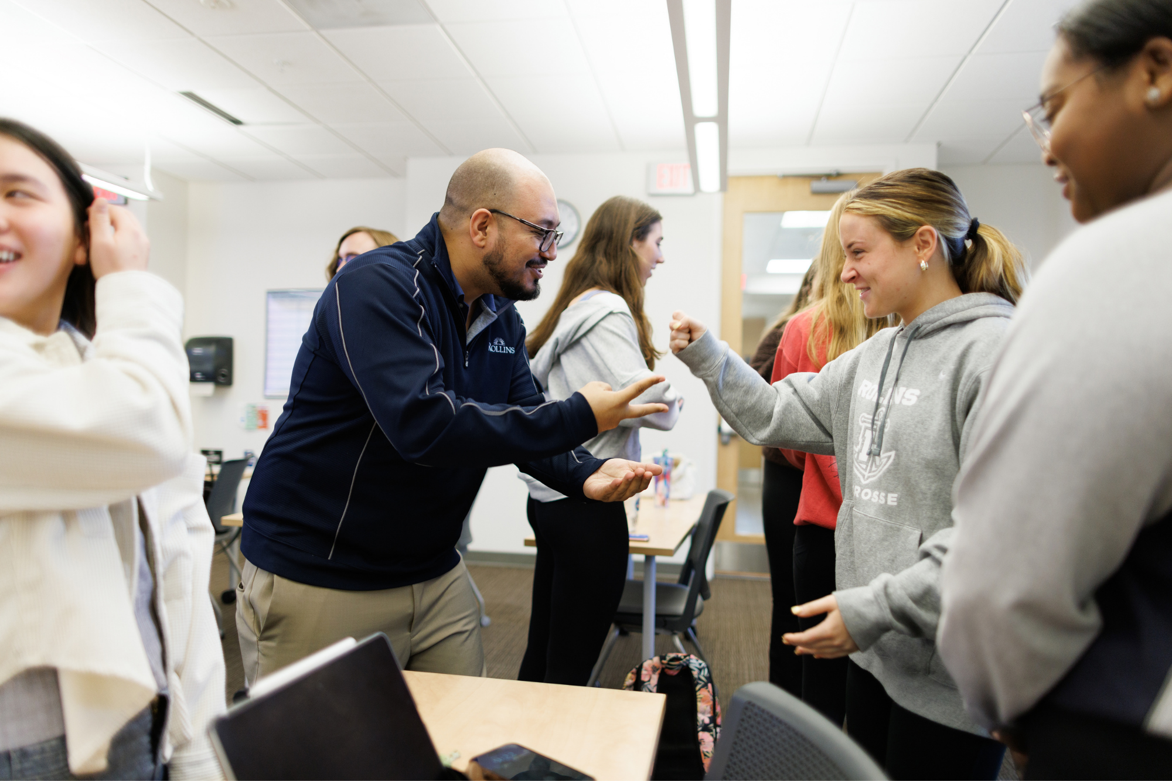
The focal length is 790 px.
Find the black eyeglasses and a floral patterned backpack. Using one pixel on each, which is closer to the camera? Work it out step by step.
Black eyeglasses: pixel (1041, 116), depth ≈ 87.7 cm
Floral patterned backpack: pixel (681, 713), depth ≈ 171.1 cm
Depths: 87.7 < 171.1
Closer: black eyeglasses
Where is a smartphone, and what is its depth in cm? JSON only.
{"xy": [519, 766], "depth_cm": 98.6}
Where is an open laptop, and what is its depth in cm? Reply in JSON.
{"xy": [329, 721], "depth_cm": 85.5}
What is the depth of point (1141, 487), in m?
0.67
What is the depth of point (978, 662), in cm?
75.0
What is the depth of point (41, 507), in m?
0.80
